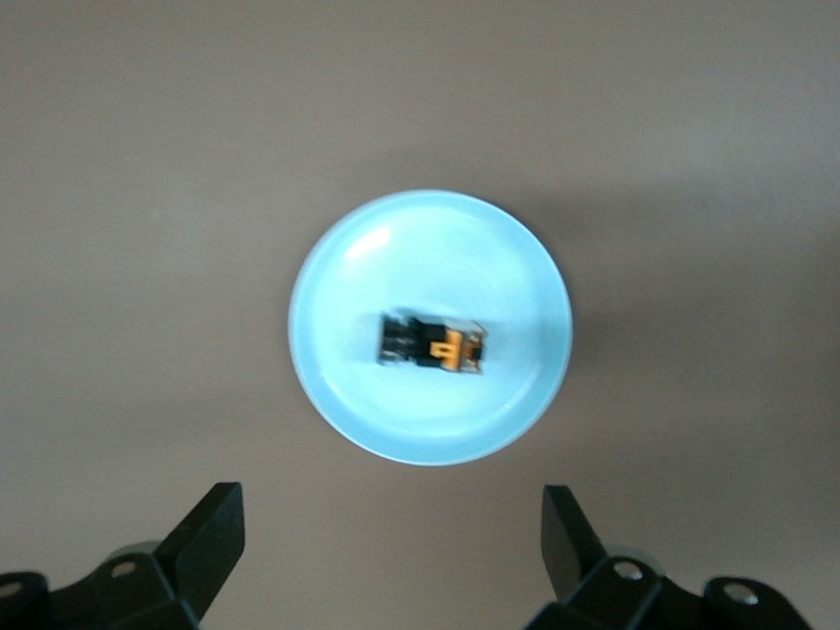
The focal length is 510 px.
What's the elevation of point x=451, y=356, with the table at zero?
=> Point x=451, y=356 is 3.8 centimetres above the table.
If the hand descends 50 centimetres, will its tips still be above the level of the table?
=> no
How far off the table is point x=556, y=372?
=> Point x=556, y=372 is 1.6 centimetres above the table.
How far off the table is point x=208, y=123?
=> Relative to the table, the height of point x=208, y=123 is 0.0 centimetres.
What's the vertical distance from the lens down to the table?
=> The camera is 34.8 centimetres above the table.
